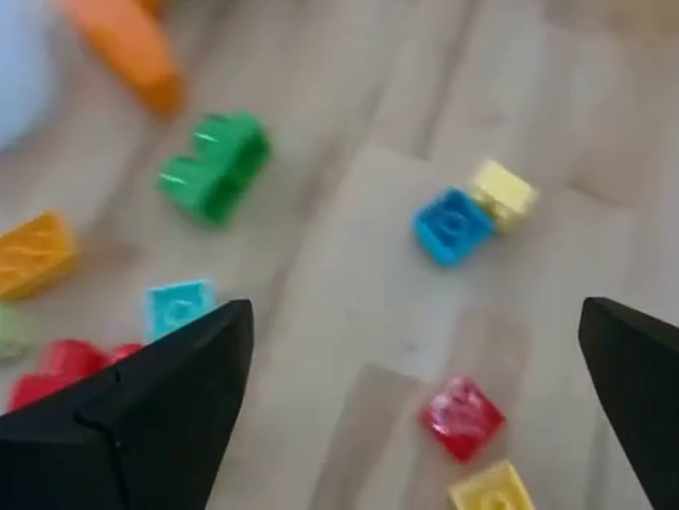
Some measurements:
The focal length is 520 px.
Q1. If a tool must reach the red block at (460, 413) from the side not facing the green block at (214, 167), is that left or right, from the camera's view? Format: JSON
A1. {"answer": "right"}

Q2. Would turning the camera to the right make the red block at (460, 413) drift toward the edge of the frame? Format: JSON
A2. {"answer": "no"}

